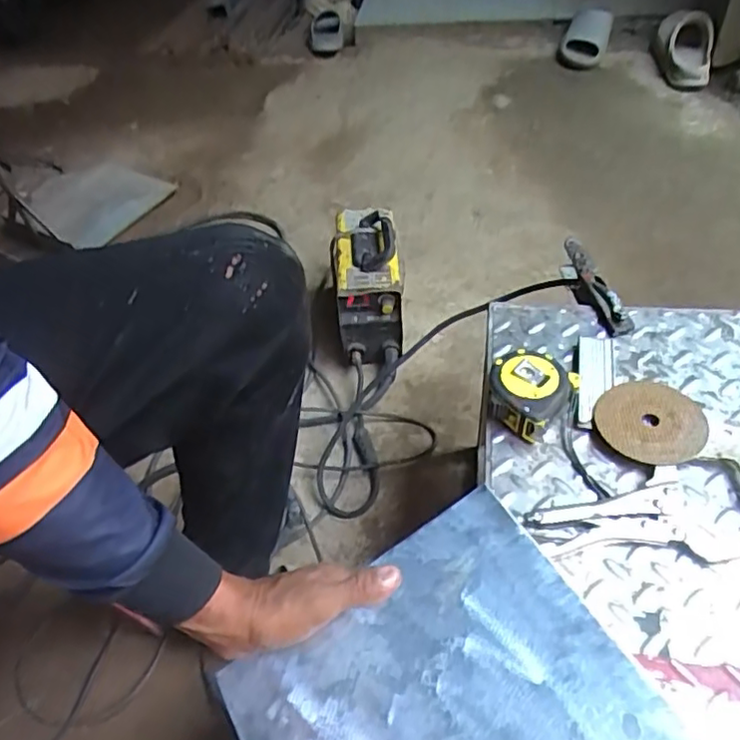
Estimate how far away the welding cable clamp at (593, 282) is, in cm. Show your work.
Edges: (563, 243), (628, 334)
Actual size: about 13.2 cm
Apparent size = sqrt((628 - 563)^2 + (334 - 243)^2) = 112 px
Focal length: about 630 px
Distance = focal length * actual size / apparent size = 630 * 13.2 / 112 = 74.2 cm
